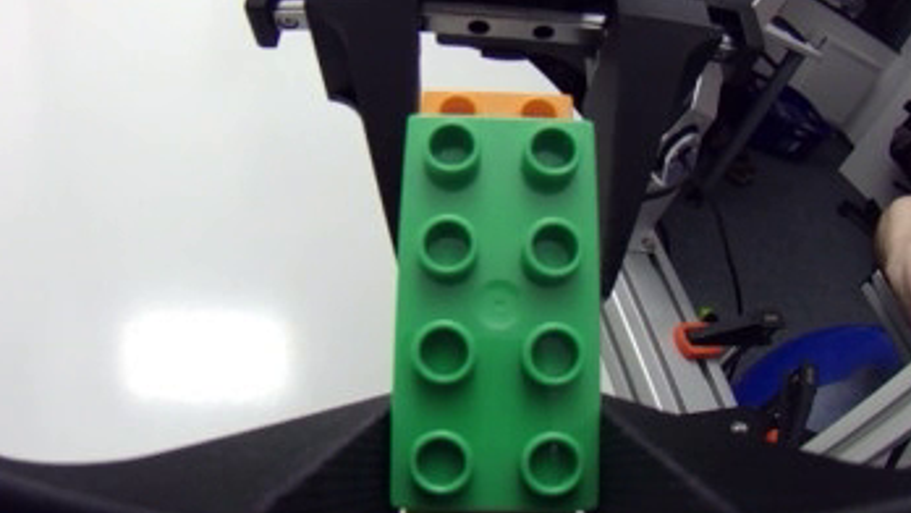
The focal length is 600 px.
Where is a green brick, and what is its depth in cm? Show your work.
Pixel: (496, 328)
Edge pixels: (492, 512), (503, 119)
Size in pixels = √((503 − 492)² + (512 − 119)²) = 393 px
Actual size ≈ 6.4 cm
Depth = focal length × actual size ÷ size in pixels = 600 × 6.4 ÷ 393 = 9.8 cm
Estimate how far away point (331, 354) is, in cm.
37.0
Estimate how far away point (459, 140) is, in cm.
10.1
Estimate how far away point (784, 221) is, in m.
2.213
